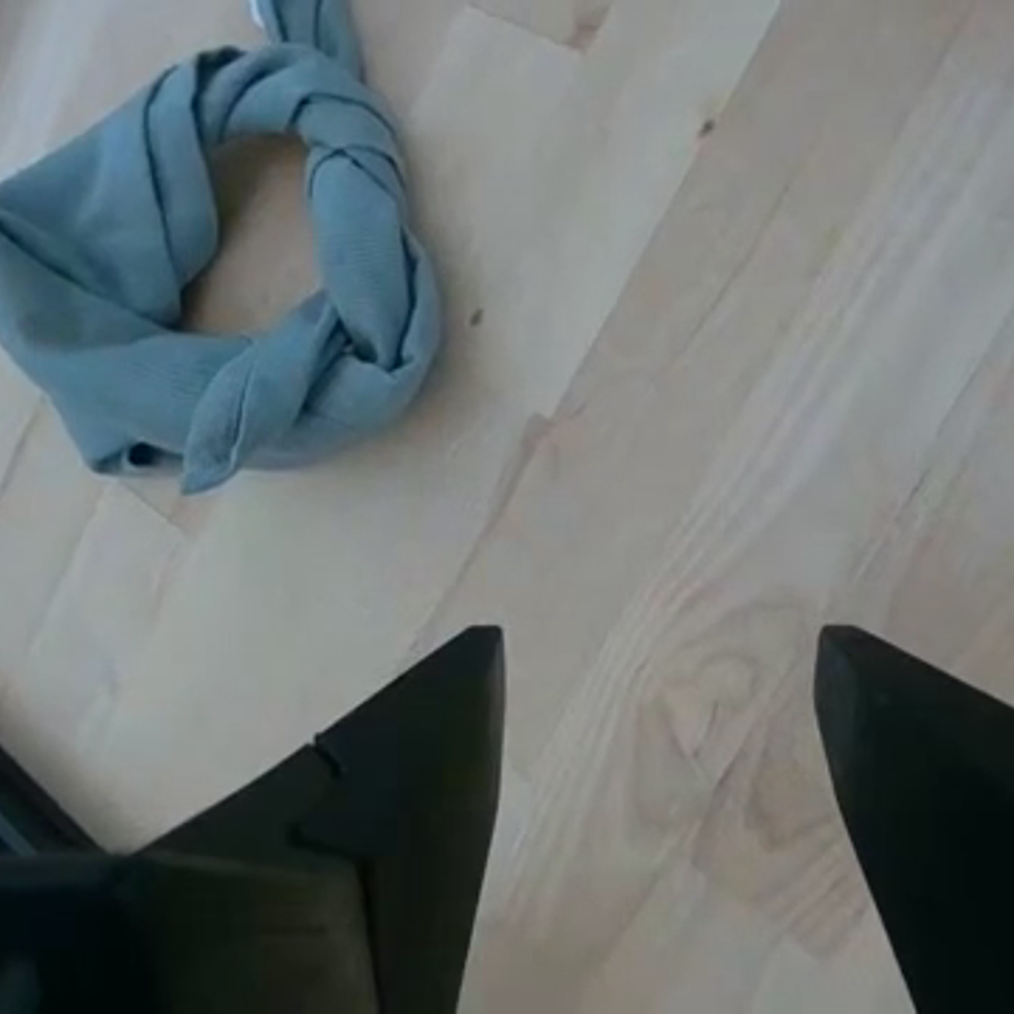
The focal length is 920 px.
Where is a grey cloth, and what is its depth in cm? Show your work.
Location: (91, 235)
Edge pixels: (53, 402), (399, 159)
Span in the image = sqrt((399 - 53)^2 + (402 - 159)^2) = 423 px
Real span: about 12.7 cm
Depth = focal length * real span / span in the image = 920 * 12.7 / 423 = 27.6 cm
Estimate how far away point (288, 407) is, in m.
0.245
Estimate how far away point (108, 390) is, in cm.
26.8
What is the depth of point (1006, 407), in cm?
22.2
